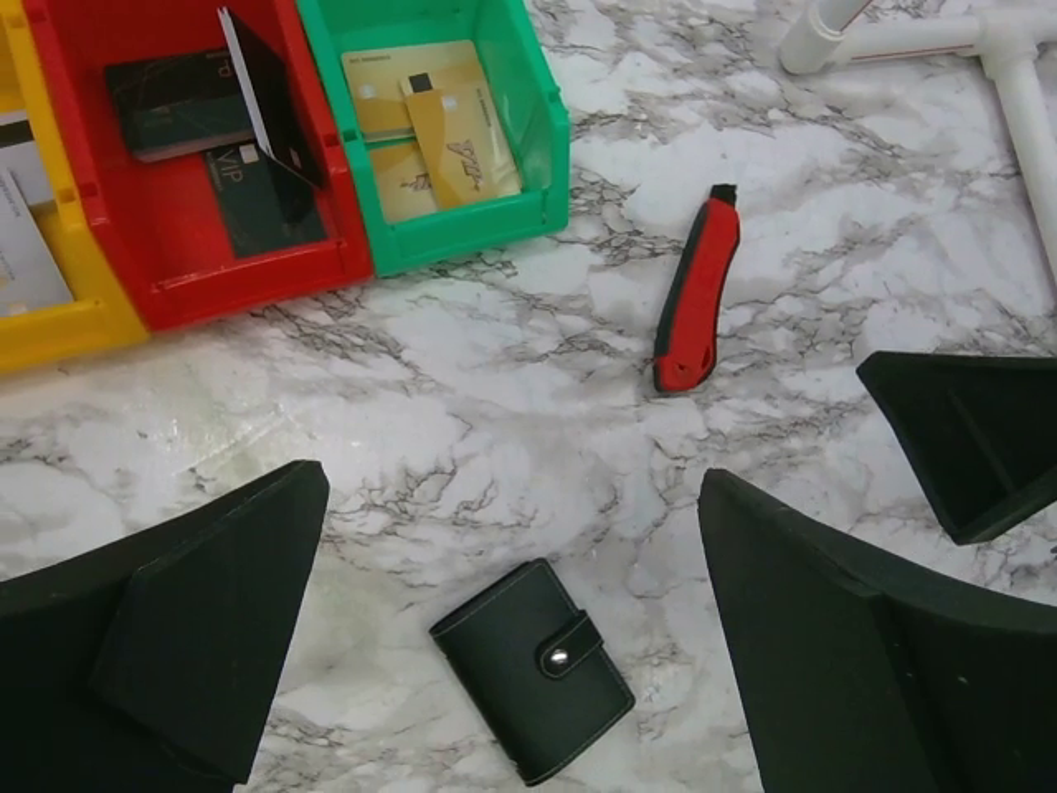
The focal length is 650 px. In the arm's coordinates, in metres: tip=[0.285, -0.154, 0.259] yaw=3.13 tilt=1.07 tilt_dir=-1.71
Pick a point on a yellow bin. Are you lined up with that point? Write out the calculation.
Yellow bin: pixel (50, 322)
Spot straight below the gripper: (431, 509)
Error right in the image ≈ -0.192 m
Error up in the image ≈ 0.090 m
Image right, in the arm's axes = (cos(yaw), sin(yaw)) = (cos(3.13), sin(3.13)) = (-1.000, 0.012)
Image up, in the arm's axes = (-sin(yaw), cos(yaw)) = (-0.012, -1.000)
Move = error right × image right + error up × image up = -0.192 × (-1.000, 0.012) + 0.090 × (-0.012, -1.000) = (0.191, -0.092) m
New position = tip + move = (0.285, -0.154) + (0.191, -0.092) = (0.476, -0.246) m
Distance to move = √(0.191² + (-0.092)²) = 0.212 m
Lined up (within 0.02 m)? 0.212 ≥ 0.02, so no
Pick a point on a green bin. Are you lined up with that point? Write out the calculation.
Green bin: pixel (545, 132)
Spot straight below the gripper: (431, 509)
Error right in the image ≈ 0.055 m
Error up in the image ≈ 0.207 m
Image right, in the arm's axes = (cos(yaw), sin(yaw)) = (cos(3.13), sin(3.13)) = (-1.000, 0.012)
Image up, in the arm's axes = (-sin(yaw), cos(yaw)) = (-0.012, -1.000)
Move = error right × image right + error up × image up = 0.055 × (-1.000, 0.012) + 0.207 × (-0.012, -1.000) = (-0.057, -0.206) m
New position = tip + move = (0.285, -0.154) + (-0.057, -0.206) = (0.228, -0.360) m
Distance to move = √((-0.057)² + (-0.206)²) = 0.214 m
Lined up (within 0.02 m)? 0.214 ≥ 0.02, so no
